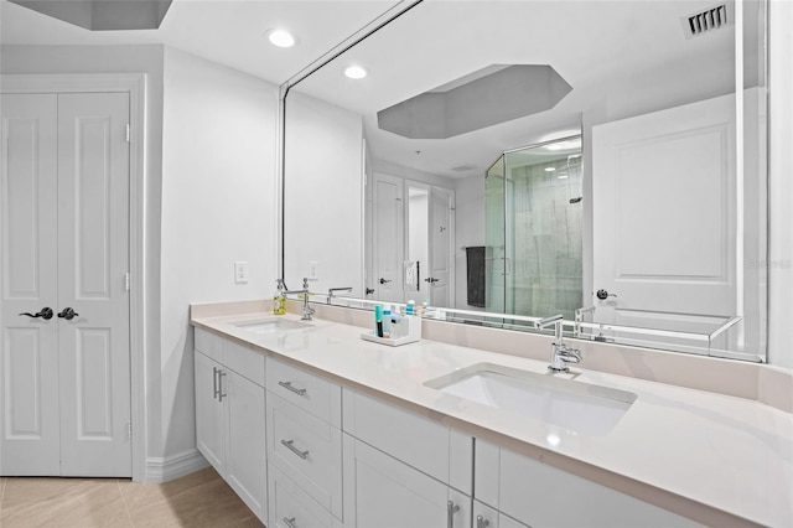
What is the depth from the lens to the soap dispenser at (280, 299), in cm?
238.1
